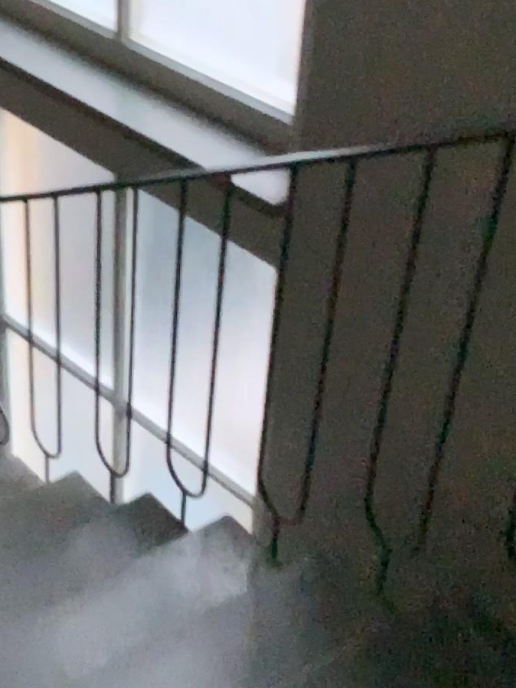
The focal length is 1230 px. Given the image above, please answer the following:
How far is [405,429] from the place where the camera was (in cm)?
264

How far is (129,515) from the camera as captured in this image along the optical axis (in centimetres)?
288

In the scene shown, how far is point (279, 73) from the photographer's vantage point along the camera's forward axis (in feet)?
9.27

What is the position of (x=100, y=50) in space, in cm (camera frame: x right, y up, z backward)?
(-42, 79, -326)

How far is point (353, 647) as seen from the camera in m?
2.03

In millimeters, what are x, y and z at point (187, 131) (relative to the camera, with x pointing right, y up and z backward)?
(-174, 523, -2996)

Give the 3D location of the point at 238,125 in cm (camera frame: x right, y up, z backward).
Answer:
(-5, 53, -297)

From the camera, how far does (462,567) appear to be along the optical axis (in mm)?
2694

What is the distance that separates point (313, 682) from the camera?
6.35 ft

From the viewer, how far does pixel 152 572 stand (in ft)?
8.31

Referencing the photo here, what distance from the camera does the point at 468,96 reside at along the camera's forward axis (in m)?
2.21

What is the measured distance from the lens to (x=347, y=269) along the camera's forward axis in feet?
8.52
